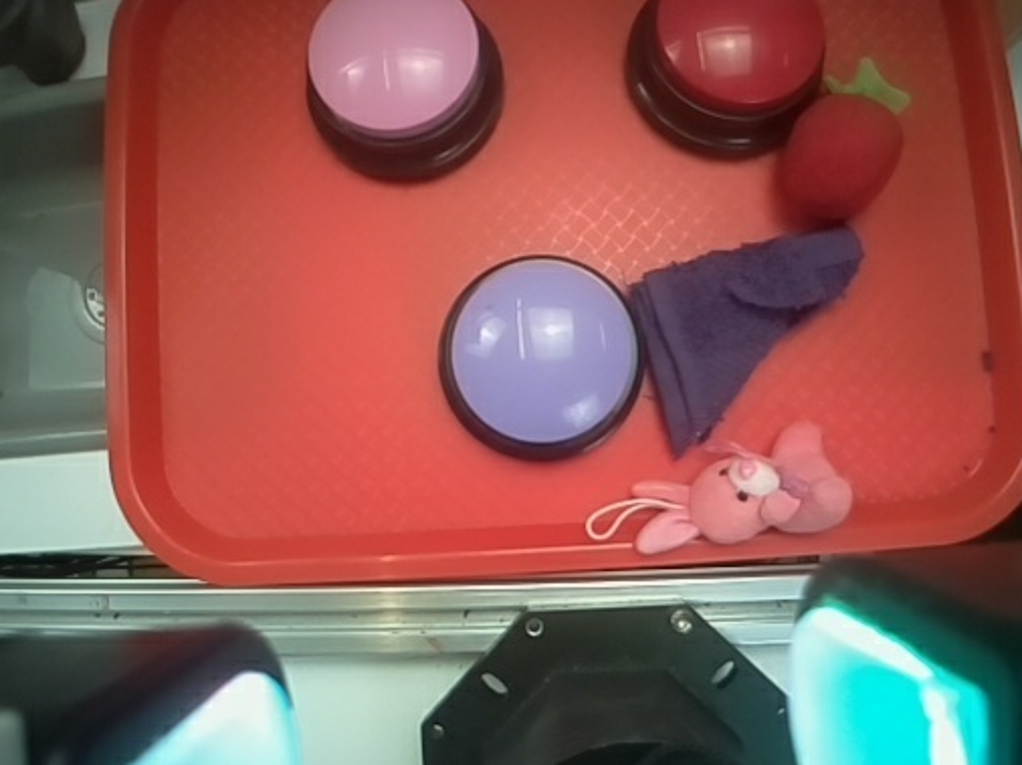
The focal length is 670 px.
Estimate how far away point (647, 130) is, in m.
0.300
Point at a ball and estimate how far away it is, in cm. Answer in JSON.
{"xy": [839, 158], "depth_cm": 26.2}
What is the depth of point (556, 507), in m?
0.291
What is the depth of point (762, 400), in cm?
29.3
